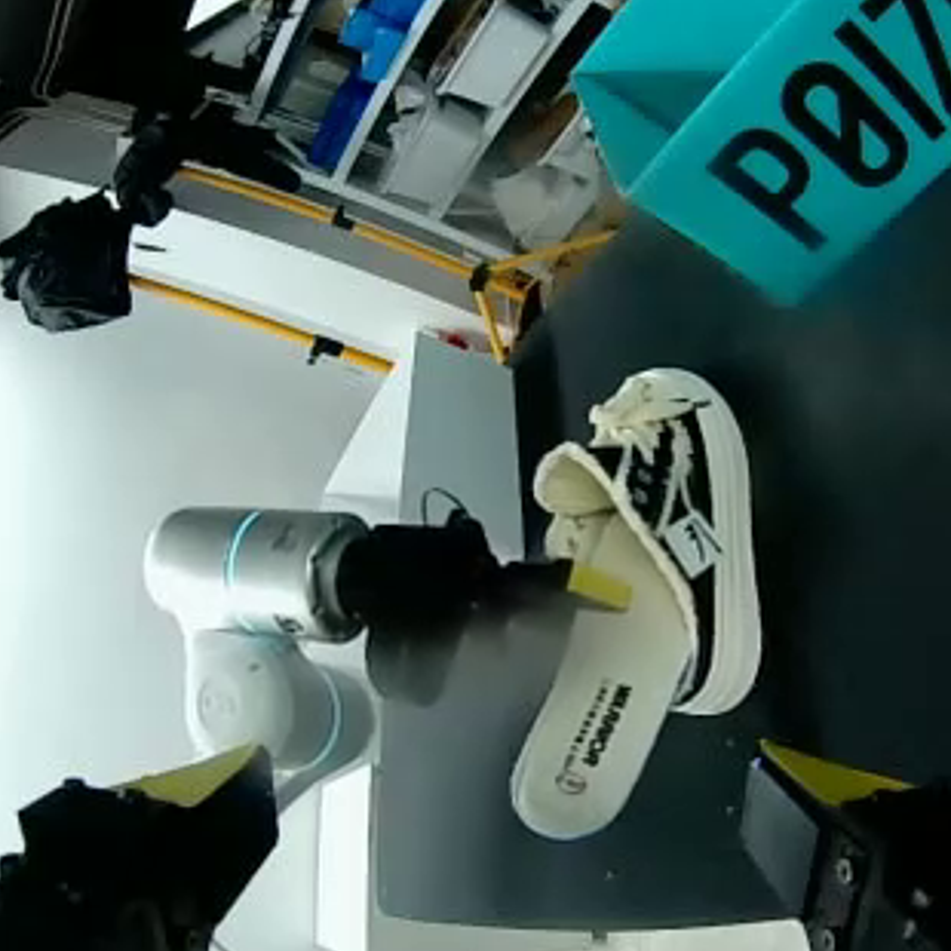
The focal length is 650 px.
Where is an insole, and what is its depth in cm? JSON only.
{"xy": [615, 688], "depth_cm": 35.3}
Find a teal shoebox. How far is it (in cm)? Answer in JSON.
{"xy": [765, 124], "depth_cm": 29.4}
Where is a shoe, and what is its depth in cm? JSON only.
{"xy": [664, 461], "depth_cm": 40.3}
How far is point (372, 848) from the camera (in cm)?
118.8
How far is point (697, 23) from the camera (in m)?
0.439
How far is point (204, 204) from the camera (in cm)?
196.3
